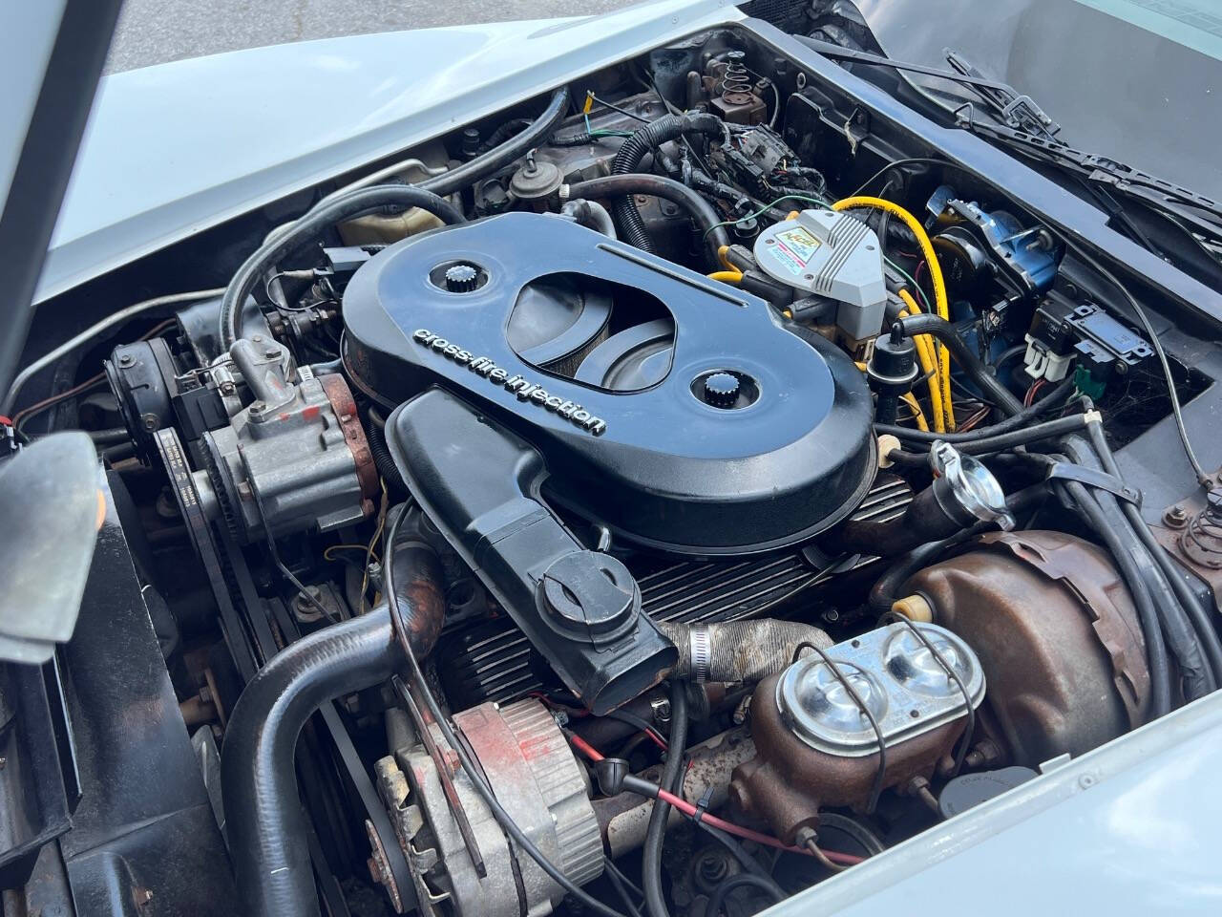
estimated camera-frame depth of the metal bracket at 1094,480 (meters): 1.38
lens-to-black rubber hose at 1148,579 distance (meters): 1.32
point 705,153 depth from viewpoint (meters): 1.99
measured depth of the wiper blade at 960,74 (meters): 2.01
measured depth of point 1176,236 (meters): 1.72
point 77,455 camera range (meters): 1.04
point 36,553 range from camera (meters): 1.02
